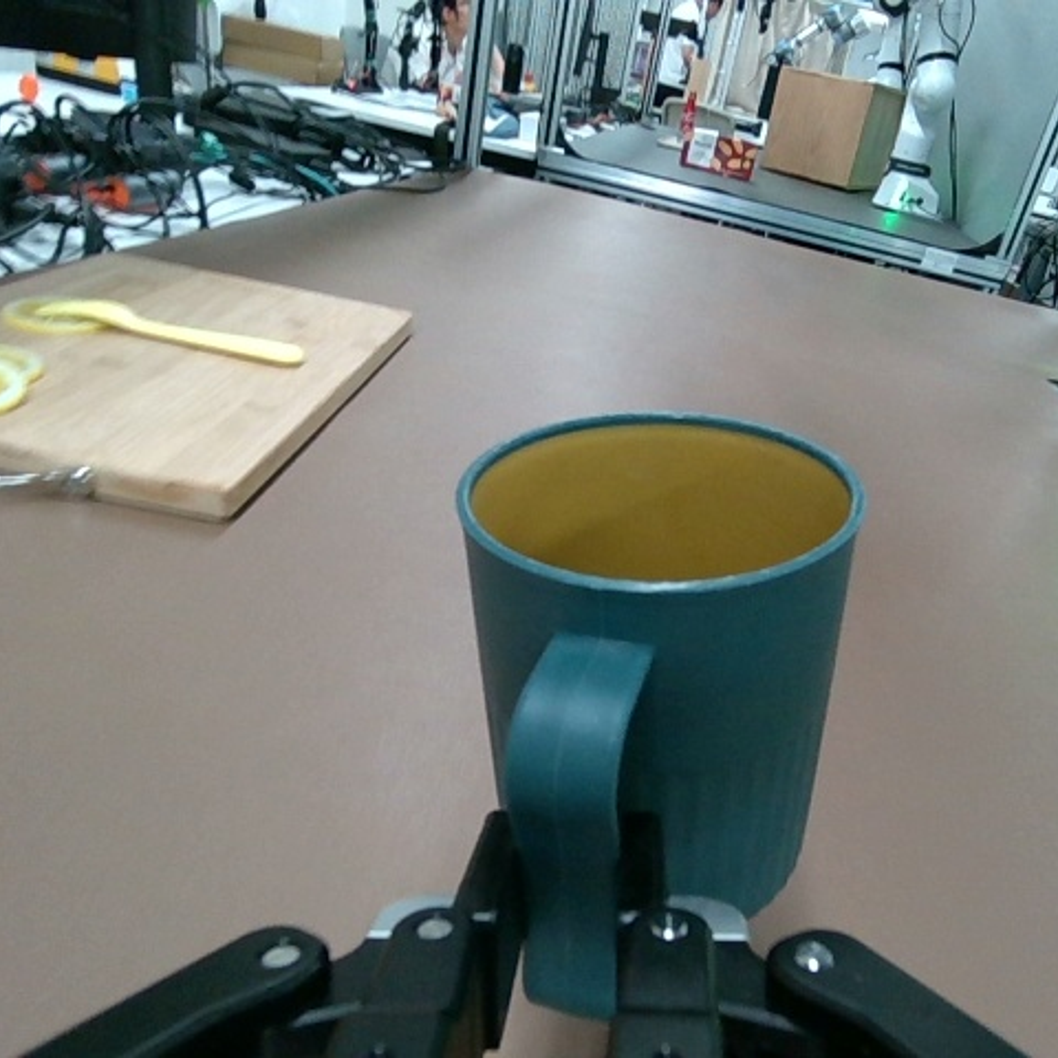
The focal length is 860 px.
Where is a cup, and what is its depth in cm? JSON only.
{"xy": [657, 556], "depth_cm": 20.5}
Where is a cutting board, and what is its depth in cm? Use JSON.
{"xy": [184, 430], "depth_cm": 42.6}
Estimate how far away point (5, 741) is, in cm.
26.4
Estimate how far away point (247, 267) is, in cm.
74.2
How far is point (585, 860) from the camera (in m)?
0.127
